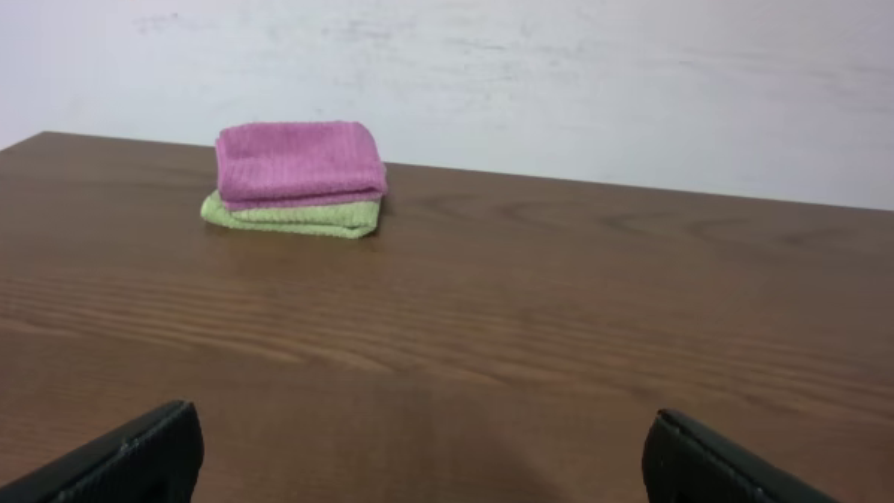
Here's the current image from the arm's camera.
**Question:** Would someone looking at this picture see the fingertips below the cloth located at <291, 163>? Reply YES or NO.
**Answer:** YES.

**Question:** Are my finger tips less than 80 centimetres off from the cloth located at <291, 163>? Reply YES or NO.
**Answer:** YES.

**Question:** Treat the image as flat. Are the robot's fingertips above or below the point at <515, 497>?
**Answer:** Above.

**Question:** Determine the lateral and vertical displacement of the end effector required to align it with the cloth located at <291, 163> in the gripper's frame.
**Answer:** 12.4 centimetres left and 5.2 centimetres down.

